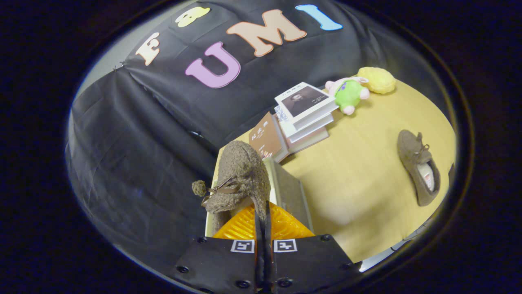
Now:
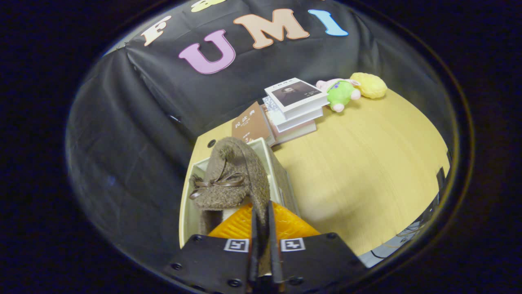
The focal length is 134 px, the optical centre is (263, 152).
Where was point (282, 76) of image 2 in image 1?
[292, 80]
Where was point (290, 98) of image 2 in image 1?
[299, 106]
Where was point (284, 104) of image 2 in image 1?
[294, 114]
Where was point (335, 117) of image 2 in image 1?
[347, 120]
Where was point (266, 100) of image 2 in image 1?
[278, 109]
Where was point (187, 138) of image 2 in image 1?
[210, 151]
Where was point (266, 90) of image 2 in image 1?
[276, 99]
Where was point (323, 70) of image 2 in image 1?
[330, 68]
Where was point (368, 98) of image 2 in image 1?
[379, 94]
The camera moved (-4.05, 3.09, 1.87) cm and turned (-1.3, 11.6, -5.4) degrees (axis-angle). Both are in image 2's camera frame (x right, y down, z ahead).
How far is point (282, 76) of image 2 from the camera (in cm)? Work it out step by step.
Match in image 1: (292, 80)
Lens distortion: too large to triangulate
Depth ≈ 66.5 cm
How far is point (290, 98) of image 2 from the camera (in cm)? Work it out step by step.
Match in image 1: (299, 106)
Lens distortion: too large to triangulate
Depth ≈ 41.4 cm
